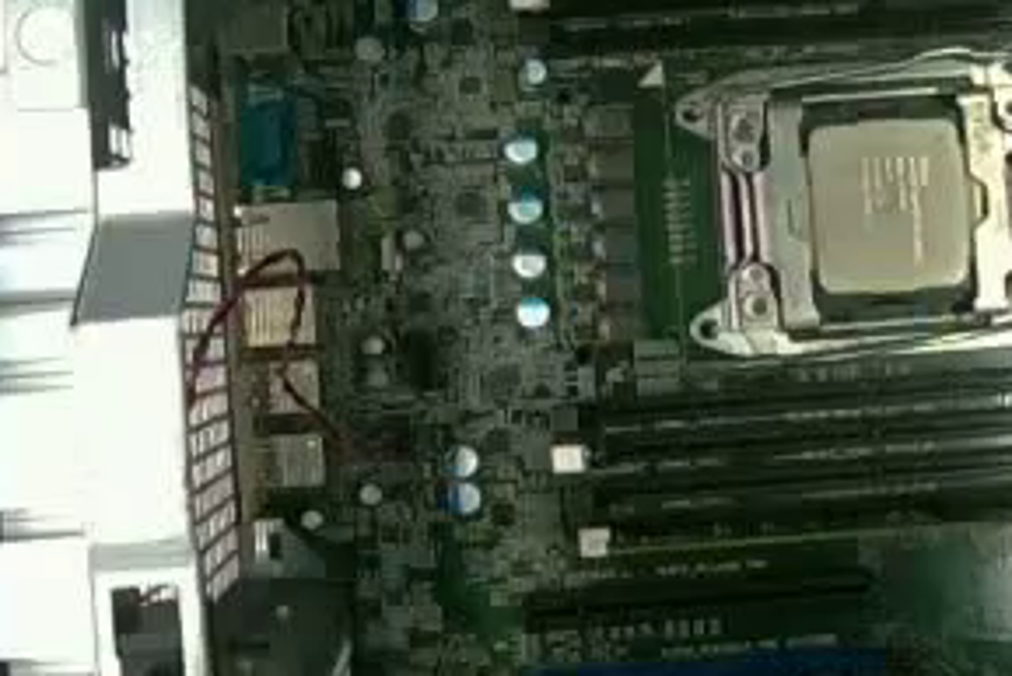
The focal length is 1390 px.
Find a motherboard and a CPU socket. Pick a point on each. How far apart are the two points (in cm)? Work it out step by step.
Motherboard: pixel (828, 327), depth ≈ 35.3 cm
CPU socket: pixel (884, 215), depth ≈ 35.2 cm
Difference in the image plane ≈ 3.2 cm
Depth difference = 35.3 − 35.2 = 0.1 cm
Total distance = √(difference in the image plane² + depth difference²) = √(3.2² + 0.1²) = 3.2 cm
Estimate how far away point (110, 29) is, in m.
0.22
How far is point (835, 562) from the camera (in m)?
0.35
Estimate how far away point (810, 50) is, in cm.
36.0
